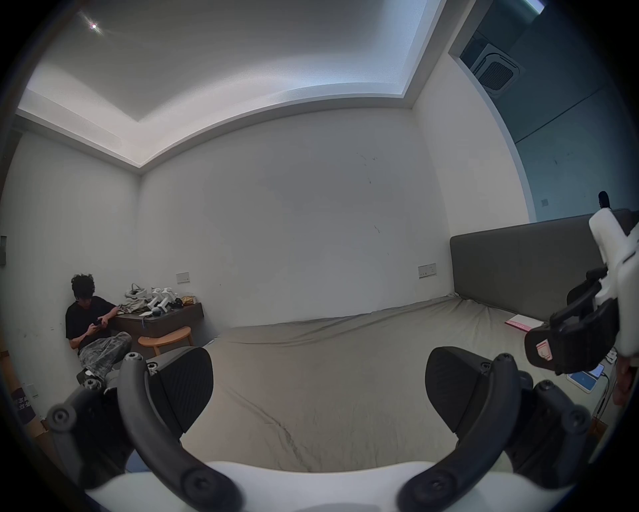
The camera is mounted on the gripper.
Say how far the surface at x=471, y=273 is from the surface at x=274, y=249. Answer in a sentence. -> The straight-line distance between the surface at x=471, y=273 and the surface at x=274, y=249 is 5.1 feet.
Estimate the camera's range to the surface at x=313, y=139. Tell me briefly. -> The depth of the surface at x=313, y=139 is 4.8 feet.
Report the depth value at the surface at x=274, y=249. Answer in a sentence. -> From the look of it, the surface at x=274, y=249 is 4.8 feet from the camera.
What's the depth to the surface at x=194, y=315? Answer in a sentence. -> Measured from the camera, the surface at x=194, y=315 is 4.5 feet away.
If I'm looking through this camera, how far away is the surface at x=471, y=273? Tell me briefly. -> The surface at x=471, y=273 sits 3.6 feet from the camera.
